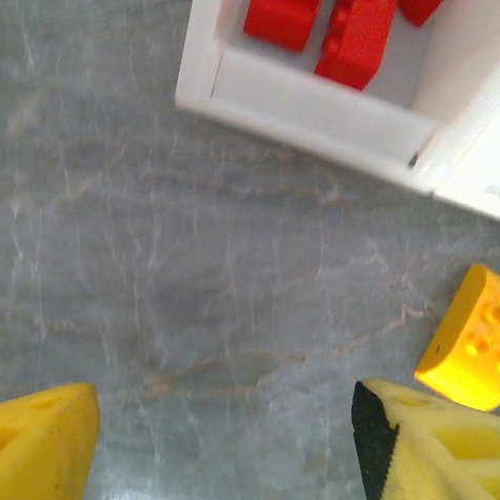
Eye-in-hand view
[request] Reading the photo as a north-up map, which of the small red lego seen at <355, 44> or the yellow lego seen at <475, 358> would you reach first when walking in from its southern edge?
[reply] the yellow lego
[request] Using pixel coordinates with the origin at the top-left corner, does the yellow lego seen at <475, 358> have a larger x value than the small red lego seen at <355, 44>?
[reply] yes
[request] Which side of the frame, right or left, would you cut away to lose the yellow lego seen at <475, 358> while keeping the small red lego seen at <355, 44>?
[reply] right
